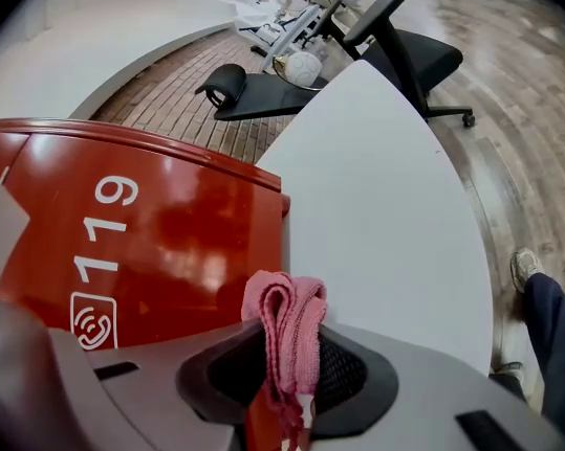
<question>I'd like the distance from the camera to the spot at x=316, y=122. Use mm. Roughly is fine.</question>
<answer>199 millimeters</answer>
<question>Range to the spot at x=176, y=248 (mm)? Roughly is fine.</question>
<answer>104 millimeters</answer>
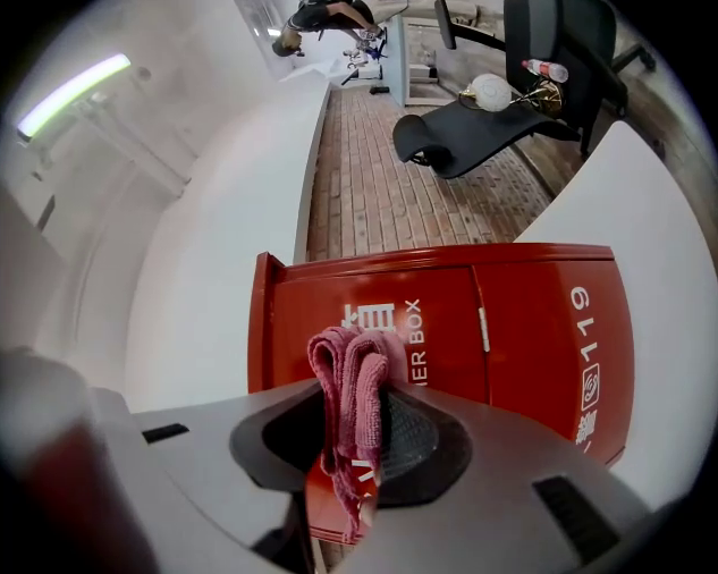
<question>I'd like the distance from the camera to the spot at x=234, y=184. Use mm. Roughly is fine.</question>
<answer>817 millimeters</answer>
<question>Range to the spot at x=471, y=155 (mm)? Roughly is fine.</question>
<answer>438 millimeters</answer>
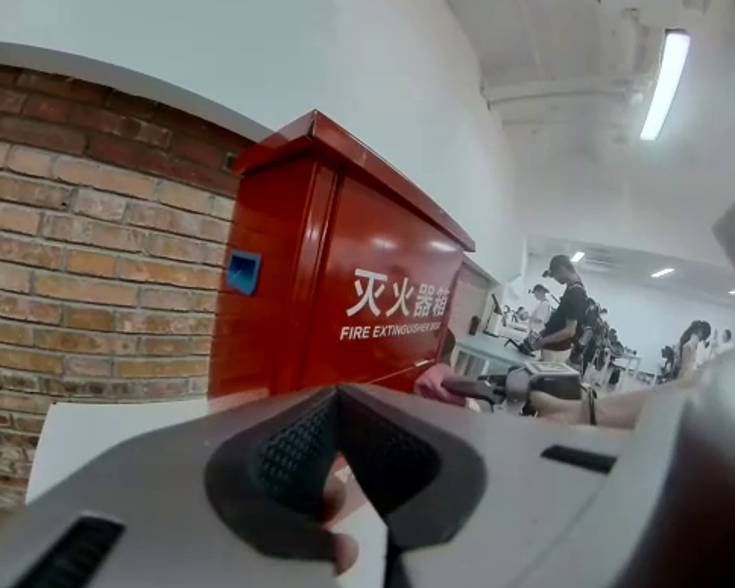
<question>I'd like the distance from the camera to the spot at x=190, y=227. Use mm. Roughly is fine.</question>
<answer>408 millimeters</answer>
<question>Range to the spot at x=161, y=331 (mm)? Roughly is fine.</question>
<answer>403 millimeters</answer>
